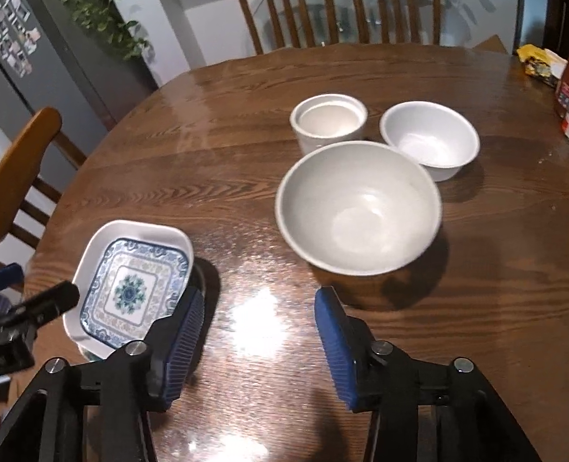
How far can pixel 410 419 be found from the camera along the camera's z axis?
0.055 m

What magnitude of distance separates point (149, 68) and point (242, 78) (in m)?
1.078

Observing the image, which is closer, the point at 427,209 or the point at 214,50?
the point at 427,209

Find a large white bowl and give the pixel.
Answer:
(358,207)

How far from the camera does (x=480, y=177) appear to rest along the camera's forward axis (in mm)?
289

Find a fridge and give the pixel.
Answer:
(10, 45)

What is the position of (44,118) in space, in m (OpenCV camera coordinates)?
(-0.547, -0.259, 0.452)

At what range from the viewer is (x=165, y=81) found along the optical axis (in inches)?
50.74

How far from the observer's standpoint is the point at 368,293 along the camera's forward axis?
0.817 feet

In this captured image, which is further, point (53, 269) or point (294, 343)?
point (53, 269)

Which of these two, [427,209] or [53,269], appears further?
[53,269]

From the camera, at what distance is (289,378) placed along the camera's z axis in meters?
0.220

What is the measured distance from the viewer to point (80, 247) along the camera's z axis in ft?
1.154

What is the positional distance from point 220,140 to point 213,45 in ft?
4.051

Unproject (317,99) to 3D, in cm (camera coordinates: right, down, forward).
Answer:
(4.2, -15.9, 32.2)

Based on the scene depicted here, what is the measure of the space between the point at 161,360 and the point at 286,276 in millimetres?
204

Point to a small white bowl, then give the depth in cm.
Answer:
(428,137), 32.2 cm

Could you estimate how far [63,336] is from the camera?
27.1cm

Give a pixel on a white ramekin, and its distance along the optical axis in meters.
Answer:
(328, 121), 0.329 meters

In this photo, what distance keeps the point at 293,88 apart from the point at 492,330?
1.502 feet

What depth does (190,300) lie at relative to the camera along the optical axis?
104 mm
